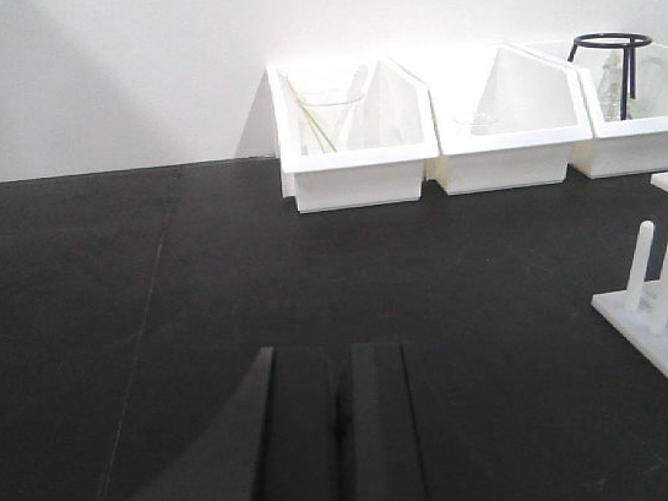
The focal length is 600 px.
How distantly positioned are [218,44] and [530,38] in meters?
0.401

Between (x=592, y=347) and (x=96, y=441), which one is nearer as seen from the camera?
(x=96, y=441)

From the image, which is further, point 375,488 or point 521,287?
point 521,287

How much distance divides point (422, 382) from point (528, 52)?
71.6 centimetres

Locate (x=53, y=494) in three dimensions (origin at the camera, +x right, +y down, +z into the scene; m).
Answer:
(-0.147, 0.128, 0.322)

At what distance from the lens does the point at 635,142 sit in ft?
2.070

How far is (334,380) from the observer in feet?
1.248

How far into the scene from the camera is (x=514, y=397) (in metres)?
0.365

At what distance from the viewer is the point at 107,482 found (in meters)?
0.327

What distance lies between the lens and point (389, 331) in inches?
16.97

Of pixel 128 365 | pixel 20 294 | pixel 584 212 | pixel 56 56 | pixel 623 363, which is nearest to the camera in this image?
pixel 623 363

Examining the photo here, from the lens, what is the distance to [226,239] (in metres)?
0.579

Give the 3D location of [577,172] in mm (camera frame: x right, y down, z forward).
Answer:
(271, -87, 673)

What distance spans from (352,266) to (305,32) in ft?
1.195

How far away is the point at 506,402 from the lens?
36.1 cm

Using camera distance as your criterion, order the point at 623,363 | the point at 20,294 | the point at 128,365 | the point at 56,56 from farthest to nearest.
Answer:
the point at 56,56, the point at 20,294, the point at 128,365, the point at 623,363

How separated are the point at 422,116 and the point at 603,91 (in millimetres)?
244

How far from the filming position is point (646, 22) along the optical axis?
0.801m

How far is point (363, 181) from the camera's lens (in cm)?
60.8

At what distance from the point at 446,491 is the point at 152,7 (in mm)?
738

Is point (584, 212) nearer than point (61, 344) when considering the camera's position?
No

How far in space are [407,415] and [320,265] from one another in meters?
0.430

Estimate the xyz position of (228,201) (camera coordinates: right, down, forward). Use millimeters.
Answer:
(-116, -54, 664)
